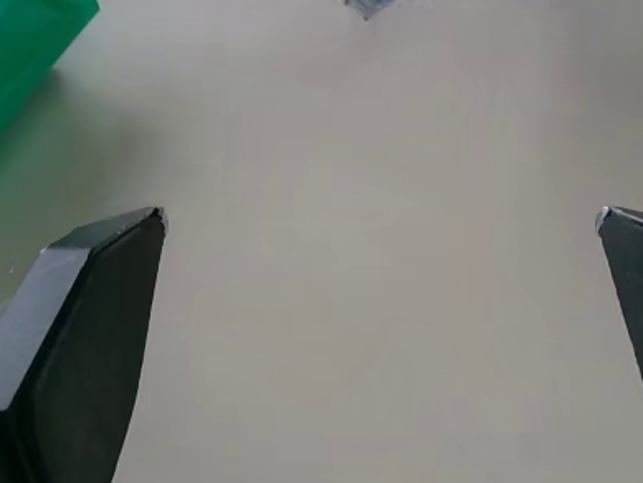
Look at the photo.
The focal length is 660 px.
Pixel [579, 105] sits 24.3 centimeters from the camera.
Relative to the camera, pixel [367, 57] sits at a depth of 27.0 centimeters.
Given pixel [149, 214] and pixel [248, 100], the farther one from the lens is pixel [248, 100].
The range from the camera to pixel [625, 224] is 9.5 centimeters.
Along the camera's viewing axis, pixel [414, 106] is 25.0 centimeters out.
